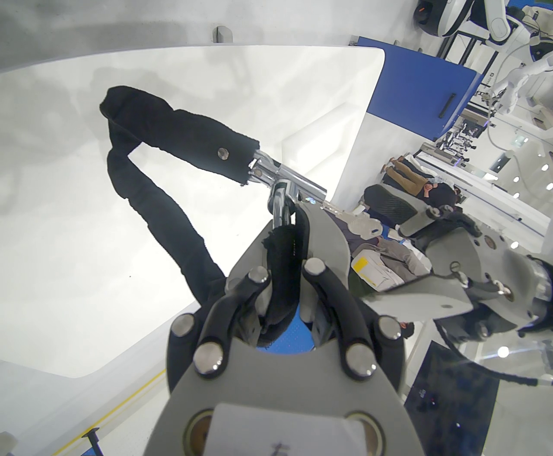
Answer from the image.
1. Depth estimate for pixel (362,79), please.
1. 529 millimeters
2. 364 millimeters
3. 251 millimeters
1
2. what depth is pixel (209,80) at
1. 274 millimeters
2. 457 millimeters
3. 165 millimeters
1
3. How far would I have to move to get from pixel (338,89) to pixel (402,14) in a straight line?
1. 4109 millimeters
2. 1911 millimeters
2
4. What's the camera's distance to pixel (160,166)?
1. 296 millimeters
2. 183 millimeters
1
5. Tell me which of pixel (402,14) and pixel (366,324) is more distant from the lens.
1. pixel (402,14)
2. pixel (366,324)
1
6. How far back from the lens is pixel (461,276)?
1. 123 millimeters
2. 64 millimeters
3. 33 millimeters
1
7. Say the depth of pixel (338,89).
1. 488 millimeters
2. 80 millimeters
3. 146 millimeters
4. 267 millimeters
1
